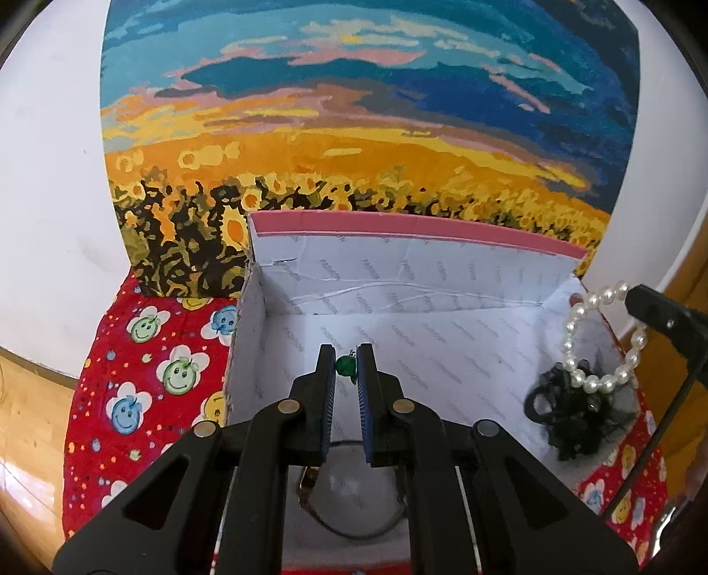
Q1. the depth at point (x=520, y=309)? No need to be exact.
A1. Its depth is about 23 centimetres.

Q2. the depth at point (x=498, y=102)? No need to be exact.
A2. Its depth is about 14 centimetres.

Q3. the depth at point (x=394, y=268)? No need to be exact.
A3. Its depth is about 18 centimetres.

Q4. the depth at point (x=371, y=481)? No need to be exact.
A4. Its depth is about 12 centimetres.

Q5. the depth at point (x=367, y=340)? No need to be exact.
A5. Its depth is about 20 centimetres.

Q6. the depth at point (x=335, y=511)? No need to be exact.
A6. Its depth is about 11 centimetres.

